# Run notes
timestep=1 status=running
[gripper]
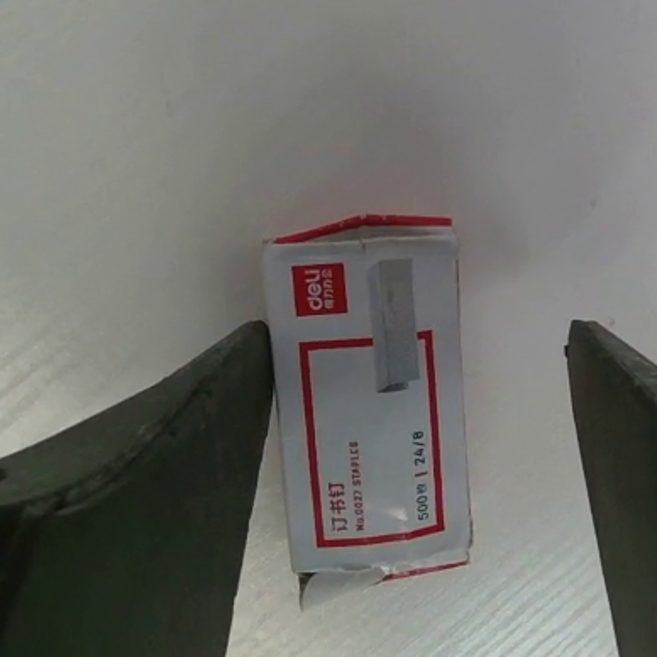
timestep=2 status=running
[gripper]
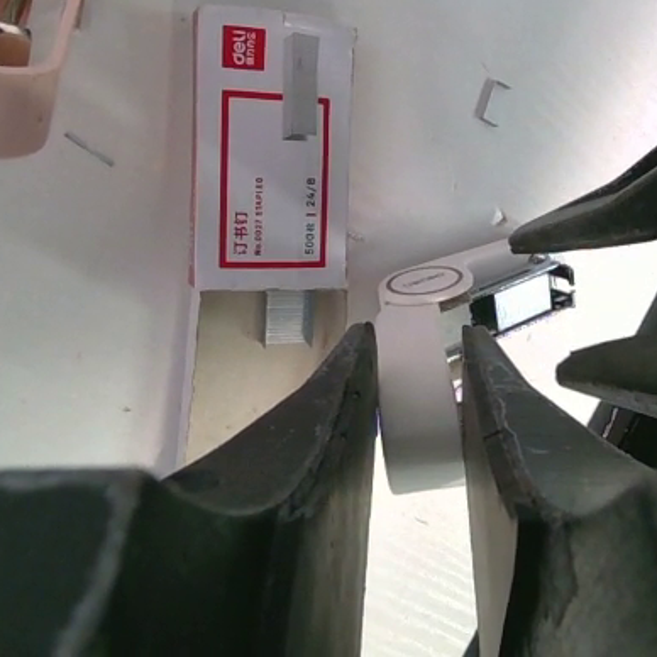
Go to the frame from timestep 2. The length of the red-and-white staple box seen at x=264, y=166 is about 68 millimetres.
